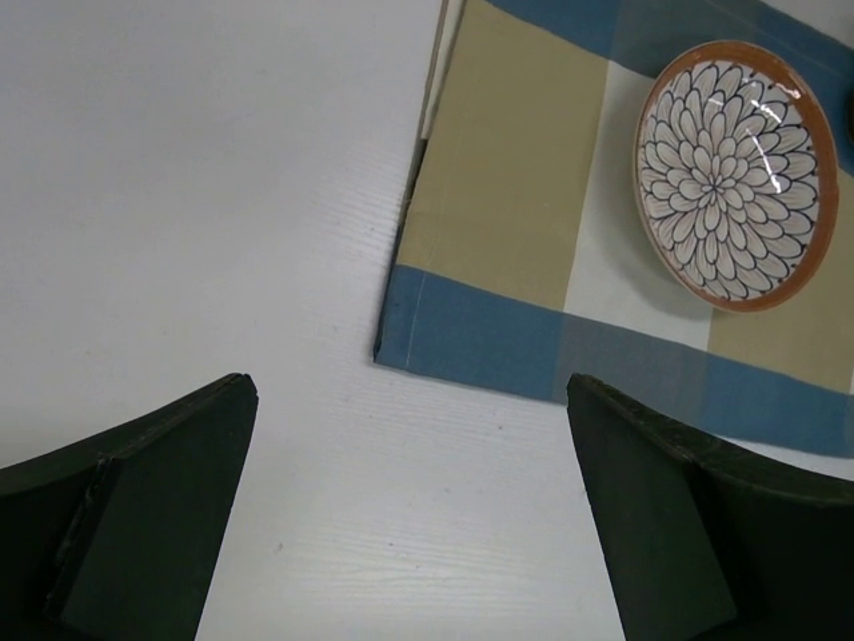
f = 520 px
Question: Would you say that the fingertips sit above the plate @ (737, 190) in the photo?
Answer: No

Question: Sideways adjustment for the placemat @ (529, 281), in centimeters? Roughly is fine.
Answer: Right 8 cm

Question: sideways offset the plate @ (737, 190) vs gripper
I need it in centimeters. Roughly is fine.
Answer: Right 26 cm

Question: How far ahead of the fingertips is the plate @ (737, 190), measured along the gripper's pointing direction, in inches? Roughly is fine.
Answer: 11 in

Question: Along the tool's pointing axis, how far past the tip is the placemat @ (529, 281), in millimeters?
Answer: 178 mm

